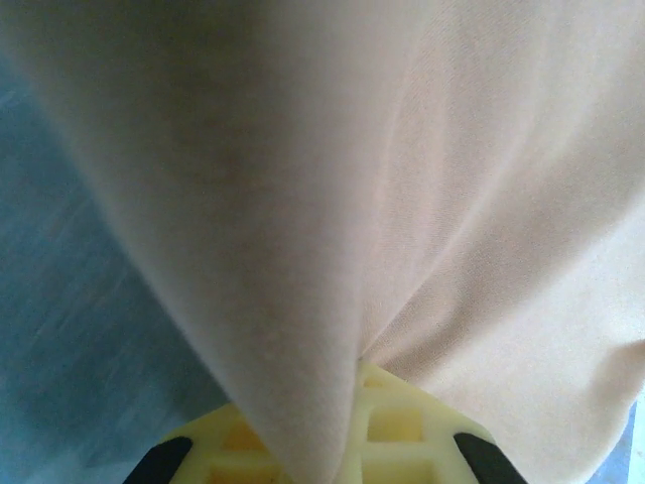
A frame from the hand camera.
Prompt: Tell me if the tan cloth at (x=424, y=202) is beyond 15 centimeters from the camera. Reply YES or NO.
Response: NO

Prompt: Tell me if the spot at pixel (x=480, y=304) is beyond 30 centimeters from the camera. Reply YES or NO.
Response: NO

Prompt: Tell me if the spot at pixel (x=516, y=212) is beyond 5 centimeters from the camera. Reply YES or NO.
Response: YES

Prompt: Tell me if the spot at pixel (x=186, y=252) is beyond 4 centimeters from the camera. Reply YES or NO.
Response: YES

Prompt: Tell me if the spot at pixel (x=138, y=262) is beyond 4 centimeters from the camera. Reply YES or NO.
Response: YES

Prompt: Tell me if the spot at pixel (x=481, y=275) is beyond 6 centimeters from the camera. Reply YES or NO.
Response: YES

